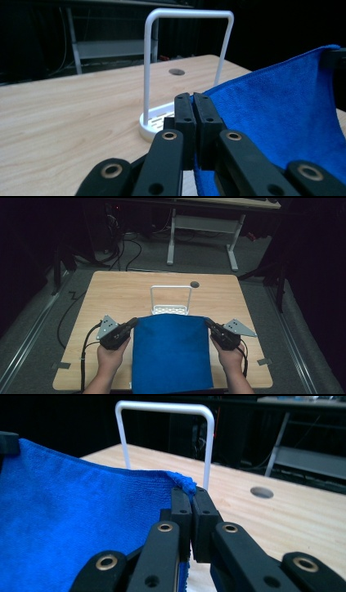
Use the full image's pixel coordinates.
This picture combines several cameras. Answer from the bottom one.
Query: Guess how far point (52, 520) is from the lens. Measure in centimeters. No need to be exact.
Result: 20 cm
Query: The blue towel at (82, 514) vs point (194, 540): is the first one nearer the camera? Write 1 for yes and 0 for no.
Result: 0
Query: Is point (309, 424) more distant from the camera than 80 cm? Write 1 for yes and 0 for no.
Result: 1
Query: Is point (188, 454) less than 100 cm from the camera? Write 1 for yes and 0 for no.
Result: 0
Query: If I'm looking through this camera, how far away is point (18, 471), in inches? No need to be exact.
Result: 8 in
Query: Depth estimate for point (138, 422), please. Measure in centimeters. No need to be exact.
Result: 148 cm
